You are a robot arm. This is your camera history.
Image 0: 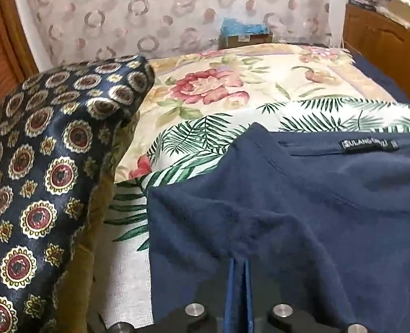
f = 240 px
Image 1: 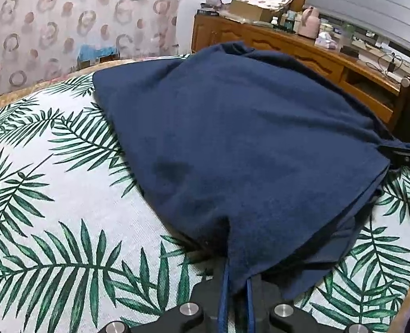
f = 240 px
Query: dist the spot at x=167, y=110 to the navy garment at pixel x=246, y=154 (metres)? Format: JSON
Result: {"estimate_m": 0.082}
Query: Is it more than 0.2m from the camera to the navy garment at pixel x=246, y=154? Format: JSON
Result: {"estimate": false}
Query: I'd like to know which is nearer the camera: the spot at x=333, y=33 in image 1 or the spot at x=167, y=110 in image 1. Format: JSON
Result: {"estimate": "spot at x=167, y=110 in image 1"}
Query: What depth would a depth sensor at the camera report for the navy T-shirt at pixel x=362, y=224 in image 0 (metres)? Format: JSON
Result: {"estimate_m": 0.111}
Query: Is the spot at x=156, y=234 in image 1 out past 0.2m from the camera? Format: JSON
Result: {"estimate": false}
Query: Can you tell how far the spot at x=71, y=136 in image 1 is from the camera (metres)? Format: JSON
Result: {"estimate_m": 0.211}
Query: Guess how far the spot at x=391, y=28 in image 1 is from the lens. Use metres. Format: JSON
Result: {"estimate_m": 1.000}
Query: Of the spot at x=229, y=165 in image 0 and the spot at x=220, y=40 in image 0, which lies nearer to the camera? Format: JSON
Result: {"estimate": "spot at x=229, y=165 in image 0"}
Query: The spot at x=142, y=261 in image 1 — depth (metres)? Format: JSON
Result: {"estimate_m": 0.125}
